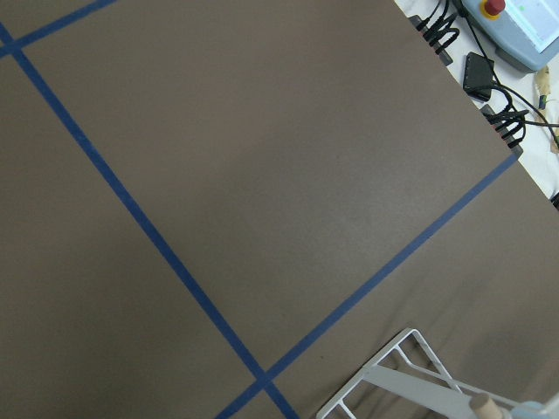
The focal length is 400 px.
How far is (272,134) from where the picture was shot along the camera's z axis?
42.6 centimetres

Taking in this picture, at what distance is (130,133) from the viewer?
390 millimetres

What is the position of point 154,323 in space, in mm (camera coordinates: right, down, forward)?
(-113, 103, 361)

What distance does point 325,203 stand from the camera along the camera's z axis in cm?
42.4

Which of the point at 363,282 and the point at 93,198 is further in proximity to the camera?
the point at 363,282

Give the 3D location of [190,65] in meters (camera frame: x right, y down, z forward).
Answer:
(-0.093, -0.149, 0.420)

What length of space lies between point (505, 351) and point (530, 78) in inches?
18.06

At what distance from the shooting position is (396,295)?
1.386 ft

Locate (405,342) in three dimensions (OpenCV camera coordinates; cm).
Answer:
(12.8, 13.8, 41.3)

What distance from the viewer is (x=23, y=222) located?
35.2cm

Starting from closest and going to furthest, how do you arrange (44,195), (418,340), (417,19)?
(44,195) < (418,340) < (417,19)

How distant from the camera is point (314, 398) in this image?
0.381 m

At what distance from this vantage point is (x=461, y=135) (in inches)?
19.04

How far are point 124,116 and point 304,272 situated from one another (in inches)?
9.20

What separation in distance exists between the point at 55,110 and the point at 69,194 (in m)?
0.082

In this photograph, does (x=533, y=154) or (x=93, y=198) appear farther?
(x=533, y=154)

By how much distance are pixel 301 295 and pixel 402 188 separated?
16.6 cm

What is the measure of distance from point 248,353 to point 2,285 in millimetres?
219

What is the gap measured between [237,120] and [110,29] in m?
0.155

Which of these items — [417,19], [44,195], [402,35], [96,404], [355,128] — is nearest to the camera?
[96,404]

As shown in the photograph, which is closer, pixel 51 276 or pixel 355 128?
pixel 51 276

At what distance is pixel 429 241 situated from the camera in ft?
1.459

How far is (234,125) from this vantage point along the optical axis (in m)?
0.418
